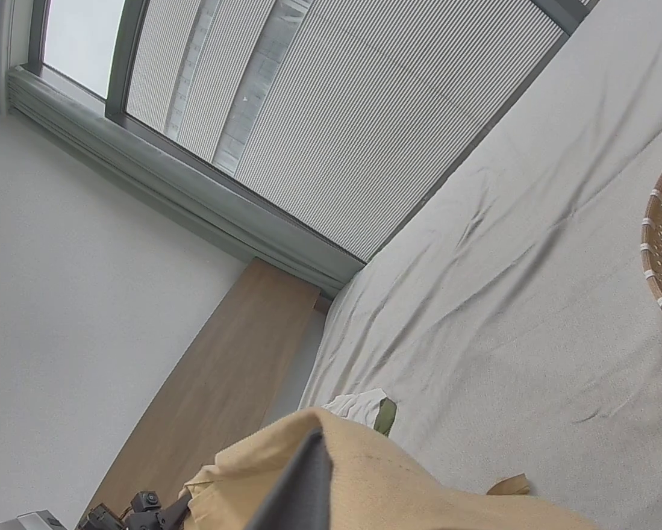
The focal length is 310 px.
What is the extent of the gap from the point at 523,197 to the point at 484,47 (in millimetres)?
733

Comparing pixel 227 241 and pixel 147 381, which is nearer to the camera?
pixel 147 381

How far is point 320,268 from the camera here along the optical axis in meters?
1.54

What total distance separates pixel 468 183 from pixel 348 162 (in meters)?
0.58

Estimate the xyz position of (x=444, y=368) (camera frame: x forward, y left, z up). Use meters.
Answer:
(0.529, -0.205, -0.188)

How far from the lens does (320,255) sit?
1506 millimetres

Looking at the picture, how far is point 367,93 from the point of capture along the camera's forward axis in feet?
3.70

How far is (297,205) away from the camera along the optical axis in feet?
5.01

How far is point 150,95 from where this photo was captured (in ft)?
4.53

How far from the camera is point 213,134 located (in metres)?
1.43

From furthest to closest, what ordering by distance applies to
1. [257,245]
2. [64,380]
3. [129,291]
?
[257,245] → [129,291] → [64,380]

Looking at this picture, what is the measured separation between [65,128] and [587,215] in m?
2.19

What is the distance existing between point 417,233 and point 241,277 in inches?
34.11

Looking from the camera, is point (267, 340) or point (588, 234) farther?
point (267, 340)

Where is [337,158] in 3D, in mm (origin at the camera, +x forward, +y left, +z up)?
(1325, -26, 464)

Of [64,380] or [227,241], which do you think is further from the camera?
[227,241]

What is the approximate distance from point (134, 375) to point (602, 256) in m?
1.36

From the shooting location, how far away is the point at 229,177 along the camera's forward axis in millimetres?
1547

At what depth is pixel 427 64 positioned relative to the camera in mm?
1004

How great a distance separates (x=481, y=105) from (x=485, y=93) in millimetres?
46

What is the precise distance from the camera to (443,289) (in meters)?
0.68

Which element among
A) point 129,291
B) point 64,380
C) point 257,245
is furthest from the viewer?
point 257,245

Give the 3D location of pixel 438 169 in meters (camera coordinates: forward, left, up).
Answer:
(1.219, -0.442, 0.394)
